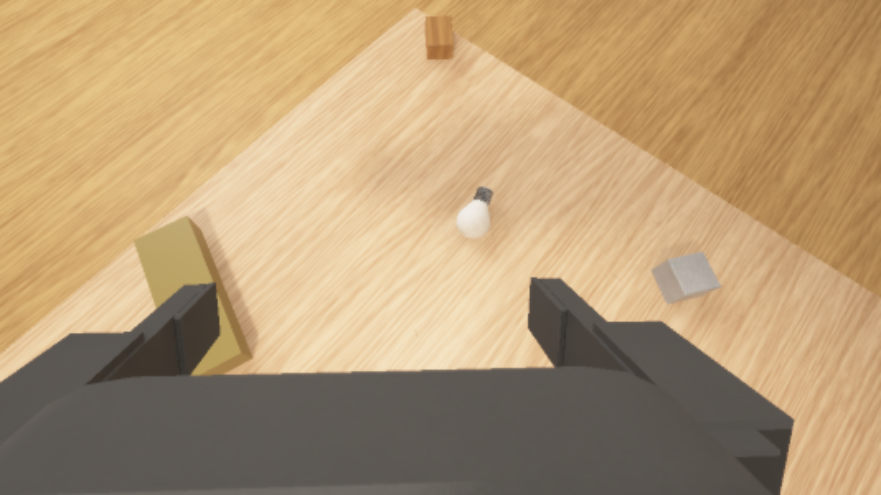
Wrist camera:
1. Checking: how far is the block at (x=685, y=278) from my camera right now? Round it.
13 inches
2. How far ahead of the fingertips is the block at (x=439, y=38), measured along the gripper's pointing direction? Round it.
13 inches
3. Determine, in the wrist camera frame, whether the TCP must shift up or down to point straight at the block at (x=439, y=38).
up
4. How far are the pincers' tips from the block at (x=192, y=263)? Round it.
10 inches
5. side-to-side offset of the block at (x=439, y=38) from fingertips
Round it.
right by 2 inches
6. Which vertical adjustment, up or down in the camera picture, aims the jaws straight at point (x=525, y=154)?
up
